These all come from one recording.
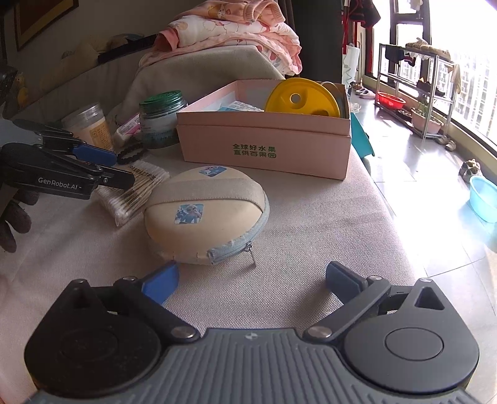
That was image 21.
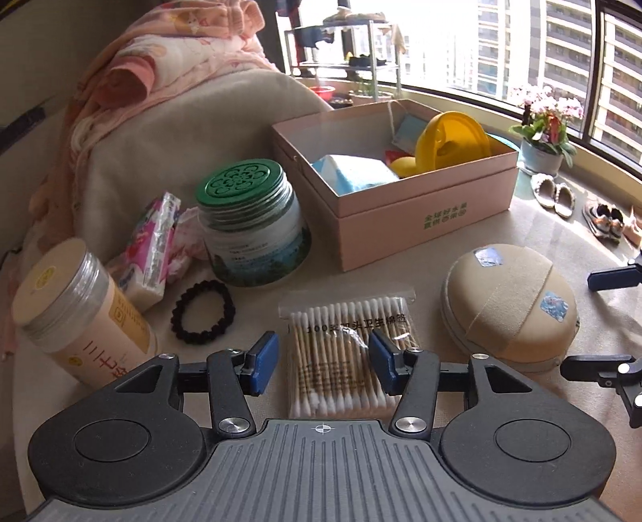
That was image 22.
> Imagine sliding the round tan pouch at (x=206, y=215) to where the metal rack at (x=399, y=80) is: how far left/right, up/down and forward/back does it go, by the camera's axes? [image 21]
Right 141.4 centimetres, up 120.2 centimetres, forward 144.4 centimetres
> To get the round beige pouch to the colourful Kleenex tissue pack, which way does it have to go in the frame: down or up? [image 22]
Up
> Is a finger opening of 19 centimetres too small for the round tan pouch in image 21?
No
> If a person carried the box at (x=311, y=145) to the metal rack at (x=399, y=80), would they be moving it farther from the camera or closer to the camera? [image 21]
Farther
